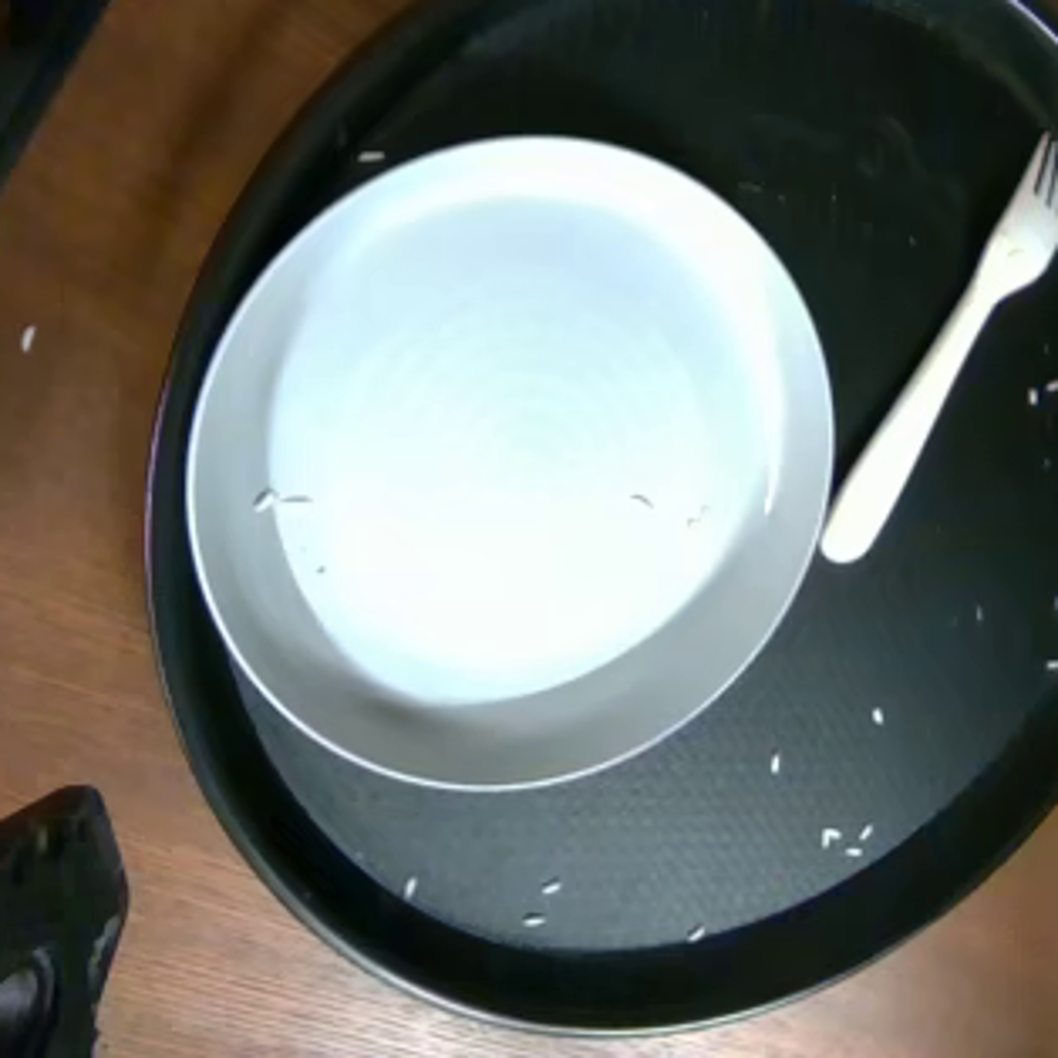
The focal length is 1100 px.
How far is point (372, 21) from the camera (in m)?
0.282
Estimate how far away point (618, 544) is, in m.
0.343
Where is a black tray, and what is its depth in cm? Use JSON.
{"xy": [766, 35], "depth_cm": 32.4}
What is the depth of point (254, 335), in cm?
27.4
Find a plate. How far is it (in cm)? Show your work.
Location: (510, 456)
Edge pixels: (510, 139), (510, 786)
Apparent size = 786 - 139 = 647 px
Real size: about 19.2 cm
Distance from the camera = focal length * real size / apparent size = 1100 * 19.2 / 647 = 32.6 cm
